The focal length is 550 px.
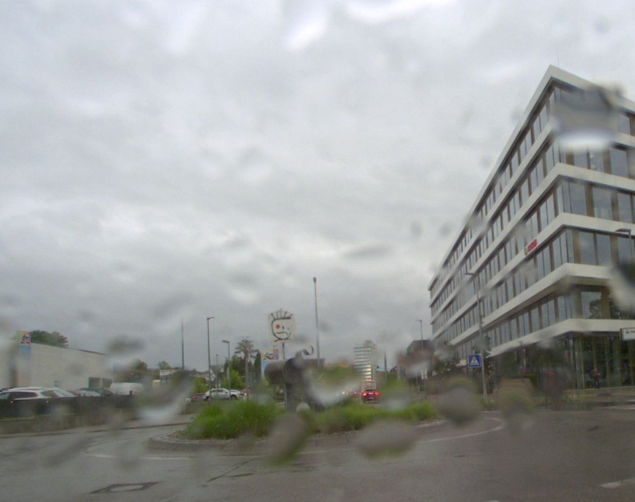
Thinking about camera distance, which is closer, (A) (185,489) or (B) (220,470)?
(A) (185,489)

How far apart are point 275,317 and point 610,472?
45.0 ft

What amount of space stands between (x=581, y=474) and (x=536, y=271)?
4869cm

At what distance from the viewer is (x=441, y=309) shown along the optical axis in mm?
33355

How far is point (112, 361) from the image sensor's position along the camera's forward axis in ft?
237

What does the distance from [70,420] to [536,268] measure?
4115cm

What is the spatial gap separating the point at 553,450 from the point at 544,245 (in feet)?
146

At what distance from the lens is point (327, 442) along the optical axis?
1306 centimetres

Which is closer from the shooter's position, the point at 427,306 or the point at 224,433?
the point at 224,433

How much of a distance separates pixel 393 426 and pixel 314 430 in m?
2.14

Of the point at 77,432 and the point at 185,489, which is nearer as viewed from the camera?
the point at 185,489

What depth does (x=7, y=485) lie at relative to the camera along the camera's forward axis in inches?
387

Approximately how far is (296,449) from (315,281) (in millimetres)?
22779

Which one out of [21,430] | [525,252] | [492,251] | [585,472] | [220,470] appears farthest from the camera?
[492,251]

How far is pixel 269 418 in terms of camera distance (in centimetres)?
1526

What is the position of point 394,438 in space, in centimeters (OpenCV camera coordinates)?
(189, 448, 1296)

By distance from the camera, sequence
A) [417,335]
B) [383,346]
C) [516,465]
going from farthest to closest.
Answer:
[417,335] > [383,346] > [516,465]

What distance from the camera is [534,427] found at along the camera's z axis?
534 inches

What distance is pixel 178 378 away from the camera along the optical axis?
45.2 m

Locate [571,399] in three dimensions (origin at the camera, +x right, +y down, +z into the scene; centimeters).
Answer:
(1428, 796, 2829)

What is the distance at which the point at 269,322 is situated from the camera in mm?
19106

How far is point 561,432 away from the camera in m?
11.8

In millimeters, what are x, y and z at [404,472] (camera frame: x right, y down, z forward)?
(1328, 3297, 7976)
